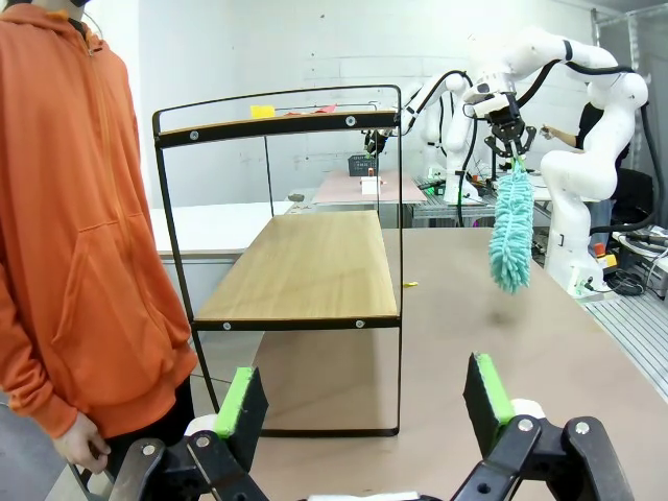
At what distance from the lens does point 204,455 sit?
0.09 meters

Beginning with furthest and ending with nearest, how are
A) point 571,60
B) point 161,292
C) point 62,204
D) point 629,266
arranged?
point 629,266 > point 571,60 > point 161,292 > point 62,204

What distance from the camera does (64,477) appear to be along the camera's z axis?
1.05 meters

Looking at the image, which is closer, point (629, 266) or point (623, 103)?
point (623, 103)

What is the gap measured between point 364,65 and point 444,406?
135.28 inches

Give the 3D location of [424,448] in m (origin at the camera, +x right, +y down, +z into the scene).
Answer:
(0.090, 0.196, 0.376)

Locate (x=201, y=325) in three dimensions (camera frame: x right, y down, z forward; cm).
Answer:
(-13.8, 5.5, 35.1)

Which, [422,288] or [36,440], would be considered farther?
[36,440]

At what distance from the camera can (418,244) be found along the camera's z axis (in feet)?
3.25

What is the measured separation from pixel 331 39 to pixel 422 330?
336.0cm

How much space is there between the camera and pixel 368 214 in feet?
2.19

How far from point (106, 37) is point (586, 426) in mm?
2260

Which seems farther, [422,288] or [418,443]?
[422,288]

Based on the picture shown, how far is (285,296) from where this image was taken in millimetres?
385

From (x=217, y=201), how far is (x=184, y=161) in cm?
61.7

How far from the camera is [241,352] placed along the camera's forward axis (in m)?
2.05

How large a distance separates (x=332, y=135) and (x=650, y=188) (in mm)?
2849

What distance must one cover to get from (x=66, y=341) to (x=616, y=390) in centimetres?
72.3

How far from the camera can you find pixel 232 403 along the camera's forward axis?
4.56 inches

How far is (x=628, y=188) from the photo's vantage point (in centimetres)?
238.1

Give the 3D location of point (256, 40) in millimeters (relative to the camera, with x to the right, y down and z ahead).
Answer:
(-819, -2193, 3087)

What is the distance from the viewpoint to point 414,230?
1.11m

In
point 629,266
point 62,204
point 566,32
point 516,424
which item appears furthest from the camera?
point 566,32
